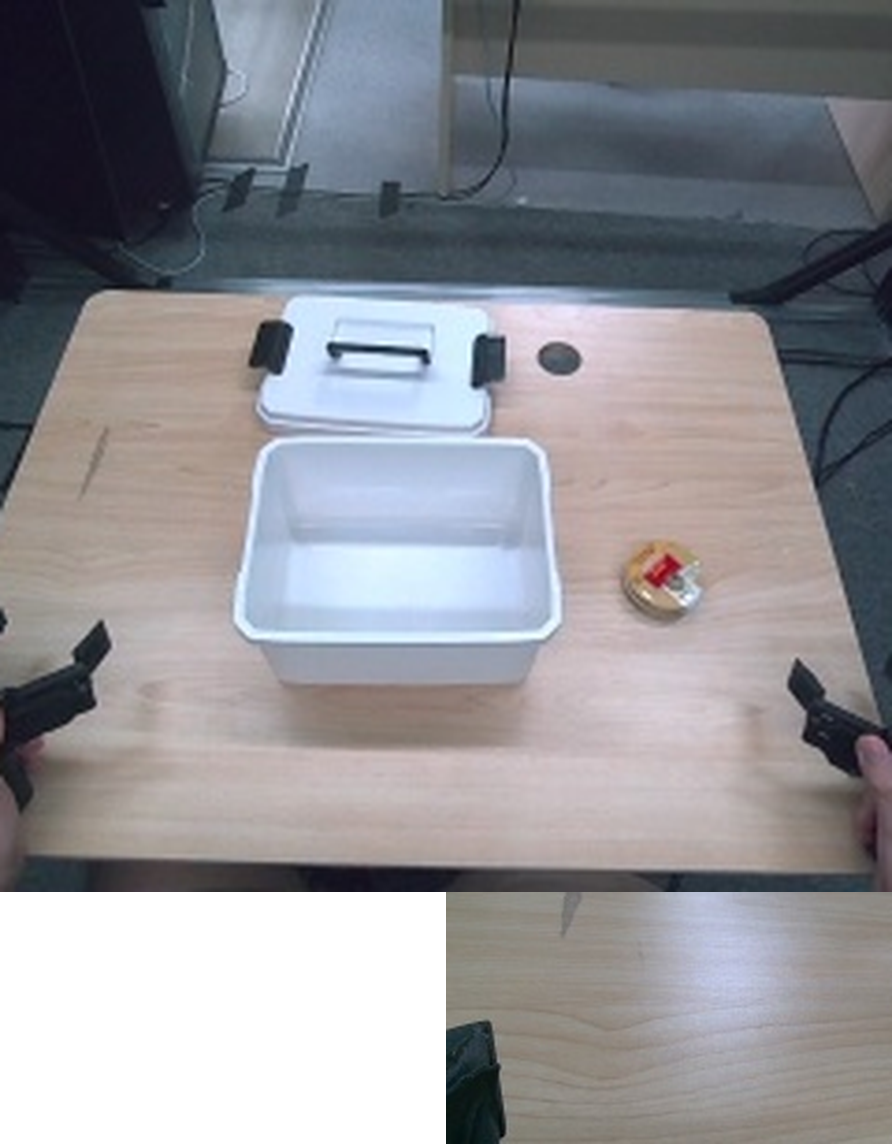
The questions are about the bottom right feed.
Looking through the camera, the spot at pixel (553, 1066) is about 193 mm away.
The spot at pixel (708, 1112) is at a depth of 182 mm.
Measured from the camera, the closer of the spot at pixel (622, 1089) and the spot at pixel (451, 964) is the spot at pixel (622, 1089).
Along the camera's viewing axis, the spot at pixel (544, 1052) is 199 mm out.
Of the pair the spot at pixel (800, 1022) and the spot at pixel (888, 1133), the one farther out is the spot at pixel (800, 1022).
